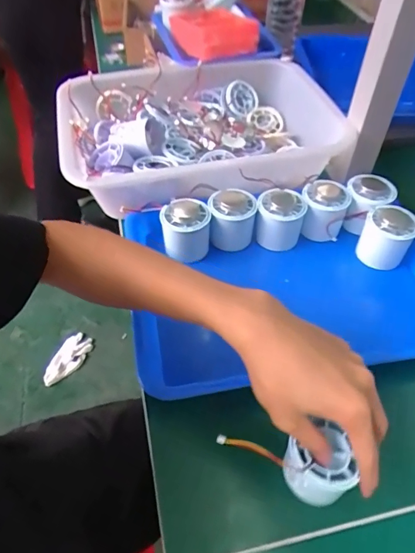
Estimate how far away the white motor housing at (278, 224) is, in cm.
50.4
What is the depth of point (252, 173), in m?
0.546
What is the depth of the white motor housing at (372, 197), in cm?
51.9
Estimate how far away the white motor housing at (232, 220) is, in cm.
50.6
